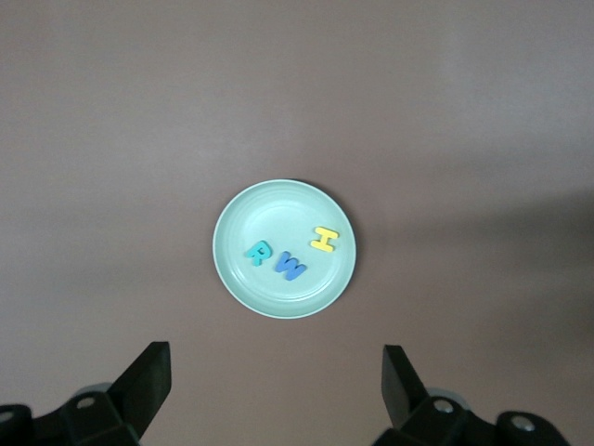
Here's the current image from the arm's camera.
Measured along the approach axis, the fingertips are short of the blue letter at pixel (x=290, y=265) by thirty-five centimetres.
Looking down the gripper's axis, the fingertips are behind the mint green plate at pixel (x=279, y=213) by thirty-five centimetres.
